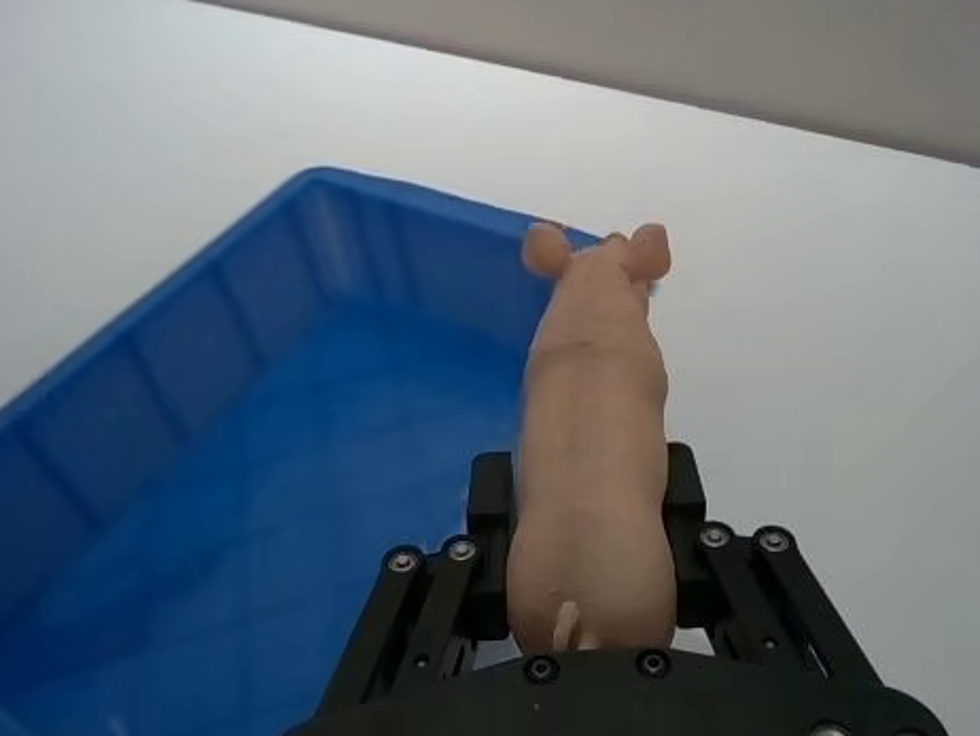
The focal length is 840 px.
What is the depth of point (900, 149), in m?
0.513
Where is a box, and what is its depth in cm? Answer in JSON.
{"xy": [342, 213], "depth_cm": 39.3}
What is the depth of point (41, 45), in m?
0.680
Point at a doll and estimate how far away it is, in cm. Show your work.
Pixel: (595, 389)
Endpoints: (520, 436), (665, 436)
Apparent size = 665 - 520 = 145 px
Real size: about 2.7 cm
Depth = focal length * real size / apparent size = 840 * 2.7 / 145 = 15.6 cm
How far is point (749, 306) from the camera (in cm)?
40.7
